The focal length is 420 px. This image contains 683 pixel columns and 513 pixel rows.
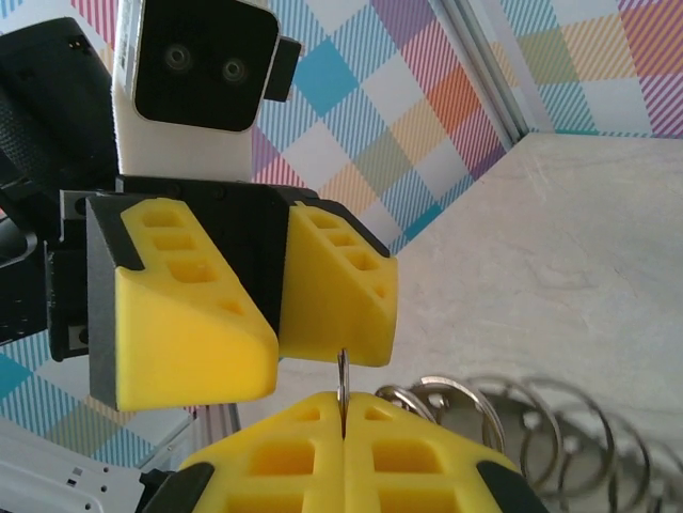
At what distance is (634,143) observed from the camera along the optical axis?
56.7 cm

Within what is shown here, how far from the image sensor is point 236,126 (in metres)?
0.15

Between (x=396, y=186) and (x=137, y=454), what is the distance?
2.221 ft

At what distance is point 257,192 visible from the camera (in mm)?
160

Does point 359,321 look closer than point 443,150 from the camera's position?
Yes

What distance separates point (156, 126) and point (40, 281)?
122 mm

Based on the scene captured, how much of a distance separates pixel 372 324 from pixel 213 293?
0.150 feet

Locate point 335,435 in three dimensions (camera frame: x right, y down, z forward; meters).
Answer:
(0.000, 0.031, 0.072)

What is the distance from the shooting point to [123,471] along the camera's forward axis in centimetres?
42.2

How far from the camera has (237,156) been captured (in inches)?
6.21

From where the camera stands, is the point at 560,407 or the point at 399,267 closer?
the point at 560,407

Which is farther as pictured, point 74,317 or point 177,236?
point 74,317

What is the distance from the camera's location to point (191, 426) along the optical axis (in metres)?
0.74

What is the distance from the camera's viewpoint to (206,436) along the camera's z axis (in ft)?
2.27

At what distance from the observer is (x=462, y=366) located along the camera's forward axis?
481 millimetres

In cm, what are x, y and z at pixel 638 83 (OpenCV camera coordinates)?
(39.3, -22.6, 54.0)

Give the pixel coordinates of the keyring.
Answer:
(343, 376)

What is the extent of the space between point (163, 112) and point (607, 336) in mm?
432
